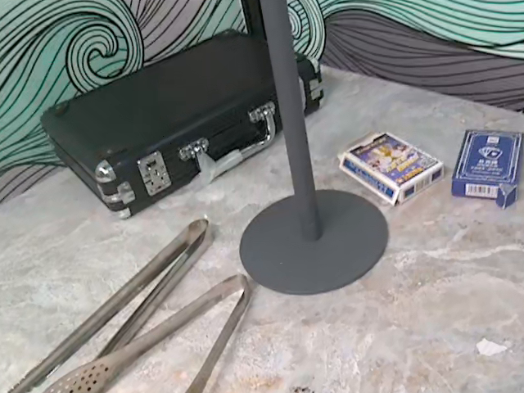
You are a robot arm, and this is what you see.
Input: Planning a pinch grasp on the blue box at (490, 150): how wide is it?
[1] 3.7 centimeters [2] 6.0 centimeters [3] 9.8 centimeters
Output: [2]
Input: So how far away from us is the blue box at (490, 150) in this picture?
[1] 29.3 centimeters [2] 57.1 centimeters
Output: [2]
